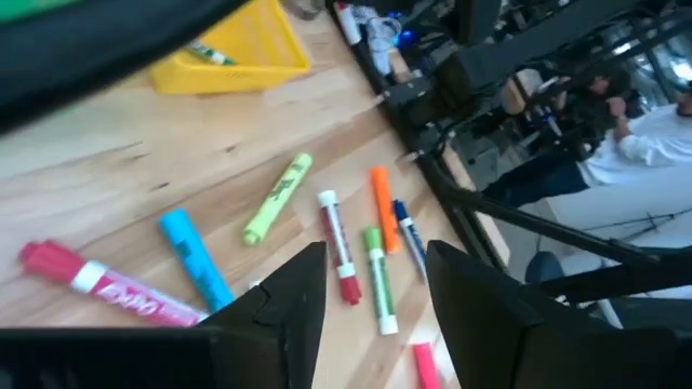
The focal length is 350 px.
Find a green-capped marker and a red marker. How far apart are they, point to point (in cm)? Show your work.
Green-capped marker: pixel (371, 233), depth ~ 41.1 cm
Red marker: pixel (49, 259), depth ~ 18.9 cm
Offset across the image ~ 19.1 cm
Depth offset = 41.1 - 18.9 = 22.2 cm
Straight-line distance = sqrt(offset across the image**2 + depth offset**2) = sqrt(19.1**2 + 22.2**2) = 29.3 cm
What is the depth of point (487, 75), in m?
0.480
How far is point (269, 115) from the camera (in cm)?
37.8
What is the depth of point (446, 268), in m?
0.090
